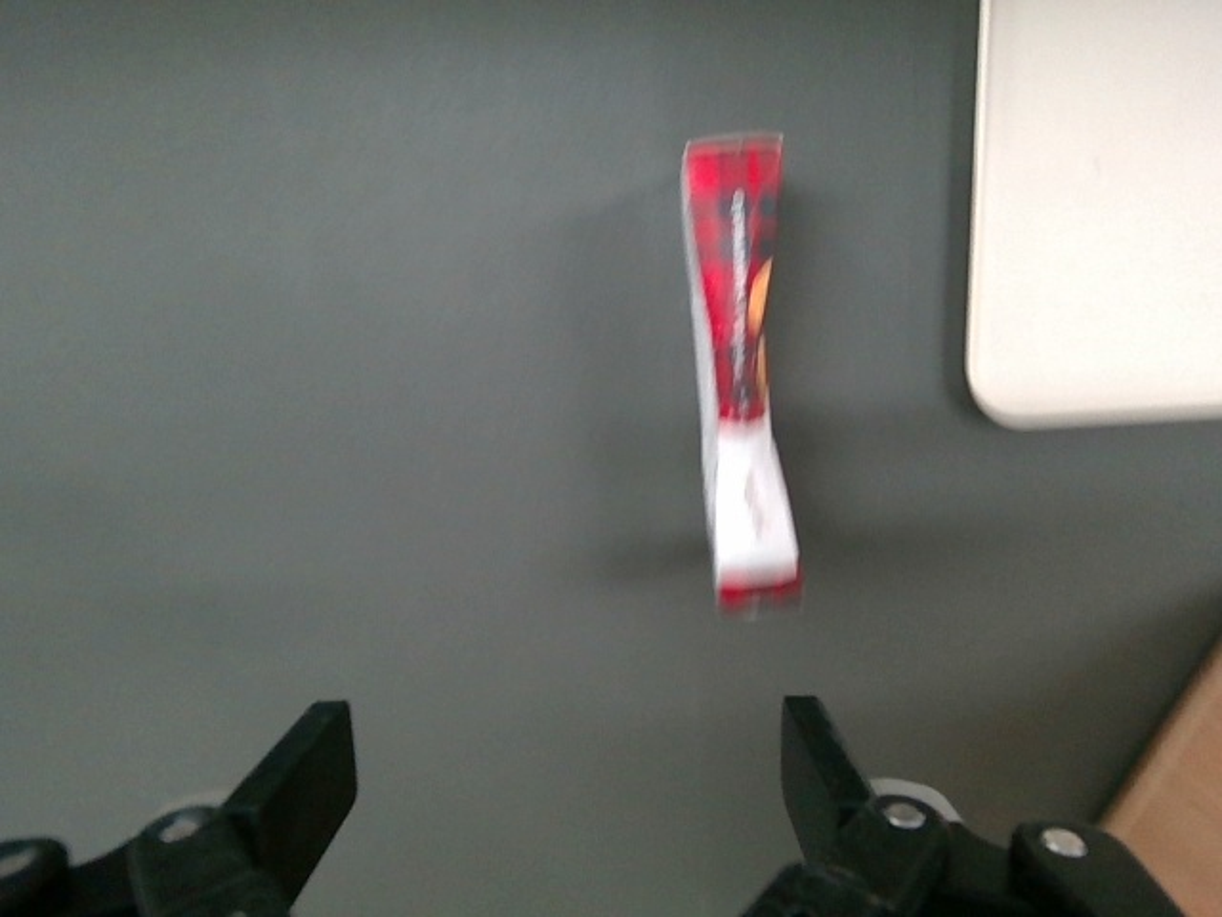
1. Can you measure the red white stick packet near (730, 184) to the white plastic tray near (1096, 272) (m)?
Just about 0.231 metres.
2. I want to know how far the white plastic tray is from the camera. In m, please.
Its depth is about 0.394 metres.
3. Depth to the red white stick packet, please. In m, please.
0.301 metres or so.
